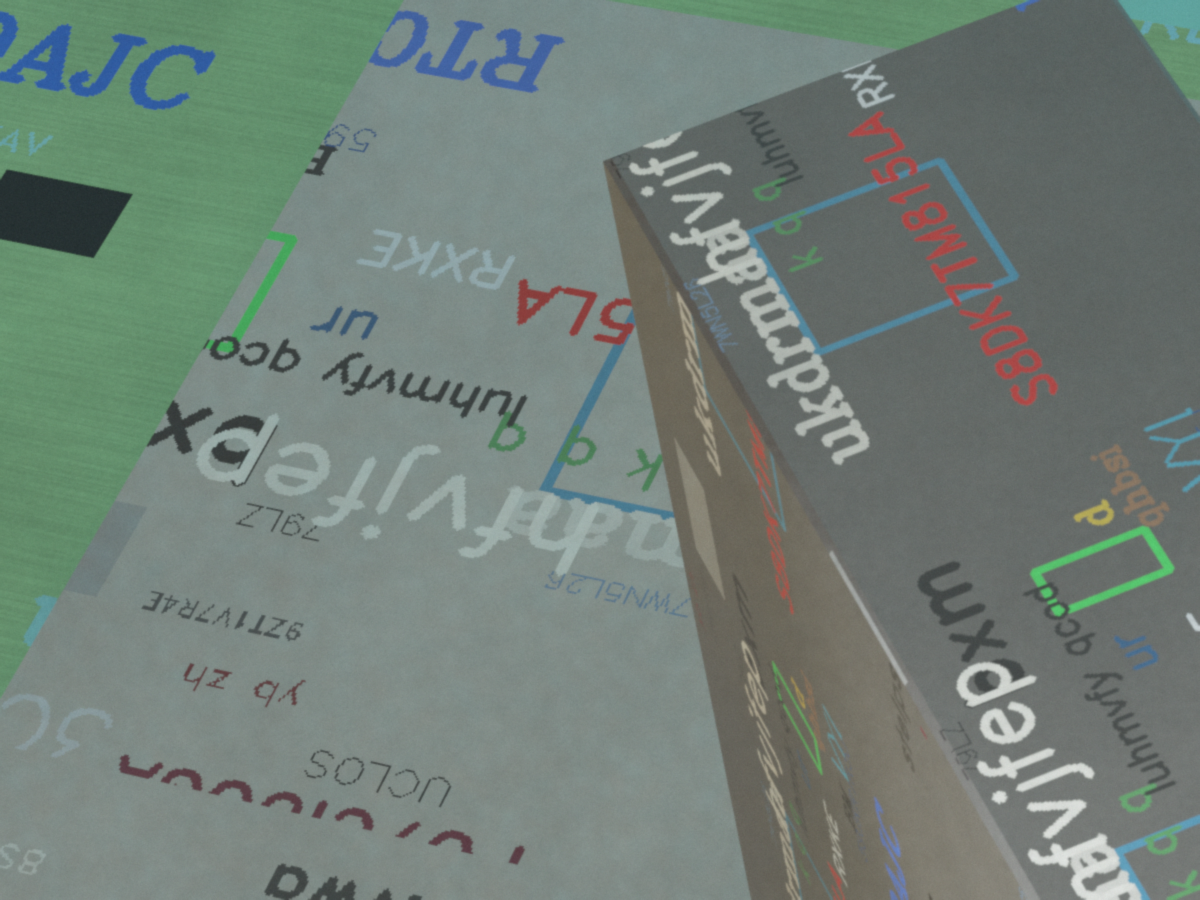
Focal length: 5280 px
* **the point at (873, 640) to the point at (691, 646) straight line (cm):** 25
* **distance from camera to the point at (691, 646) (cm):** 75
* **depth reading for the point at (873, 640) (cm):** 51
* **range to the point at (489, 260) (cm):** 81
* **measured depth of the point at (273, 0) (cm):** 87
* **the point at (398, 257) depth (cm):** 81
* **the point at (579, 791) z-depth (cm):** 74
